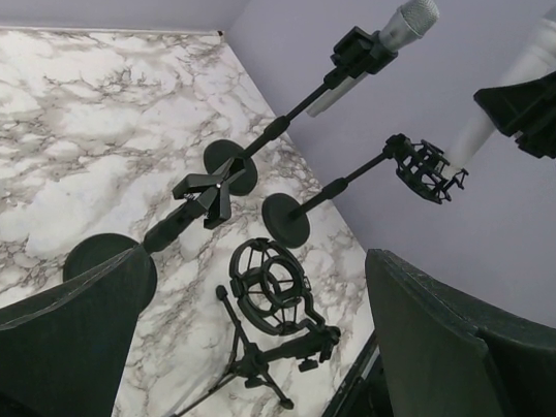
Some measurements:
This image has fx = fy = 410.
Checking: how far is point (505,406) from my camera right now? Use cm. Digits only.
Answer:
6.4
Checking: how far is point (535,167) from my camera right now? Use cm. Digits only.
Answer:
73.0
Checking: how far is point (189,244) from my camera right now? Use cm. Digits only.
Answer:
58.9
